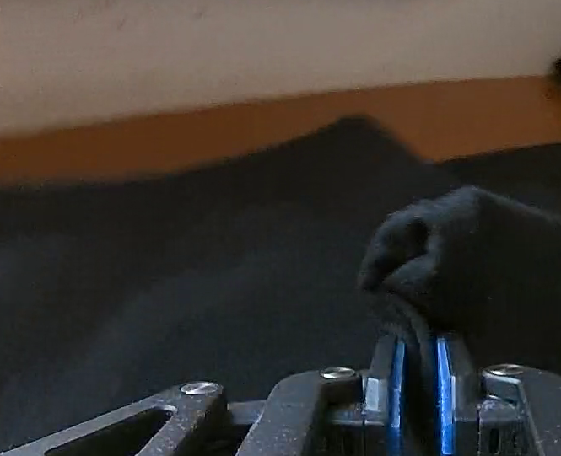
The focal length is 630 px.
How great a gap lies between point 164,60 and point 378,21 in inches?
6.79

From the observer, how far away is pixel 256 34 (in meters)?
0.384

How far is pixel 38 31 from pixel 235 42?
0.421 feet

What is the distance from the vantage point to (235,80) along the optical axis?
1.292 feet

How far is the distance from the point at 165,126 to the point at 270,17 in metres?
0.097

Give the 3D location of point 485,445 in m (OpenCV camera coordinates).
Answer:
(0.030, 0.034, 0.089)

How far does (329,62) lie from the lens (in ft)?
1.424

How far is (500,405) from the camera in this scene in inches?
3.58

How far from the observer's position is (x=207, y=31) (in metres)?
0.363

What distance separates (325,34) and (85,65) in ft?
0.564

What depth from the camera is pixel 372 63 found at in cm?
46.0

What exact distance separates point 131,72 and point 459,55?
30.2 centimetres

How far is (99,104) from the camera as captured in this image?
34.5cm

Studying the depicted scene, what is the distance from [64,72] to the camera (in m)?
0.322

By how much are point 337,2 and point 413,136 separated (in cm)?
10.6

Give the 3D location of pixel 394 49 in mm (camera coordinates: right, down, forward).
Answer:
(85, -138, 466)

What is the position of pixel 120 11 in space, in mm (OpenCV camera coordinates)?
(-91, -114, 322)

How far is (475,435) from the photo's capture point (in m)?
0.089
